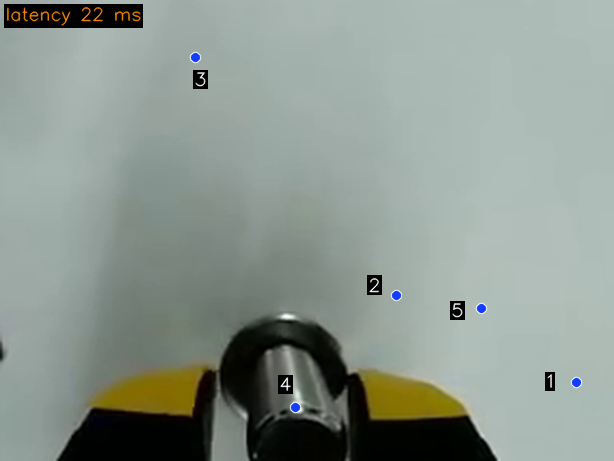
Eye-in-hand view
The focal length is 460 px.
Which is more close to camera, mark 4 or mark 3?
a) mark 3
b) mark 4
b
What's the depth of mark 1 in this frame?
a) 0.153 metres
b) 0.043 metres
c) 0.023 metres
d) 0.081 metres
a
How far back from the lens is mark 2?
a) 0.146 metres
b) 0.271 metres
a
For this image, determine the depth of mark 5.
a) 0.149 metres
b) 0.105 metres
a
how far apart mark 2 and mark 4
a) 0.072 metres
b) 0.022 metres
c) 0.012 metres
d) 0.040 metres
a
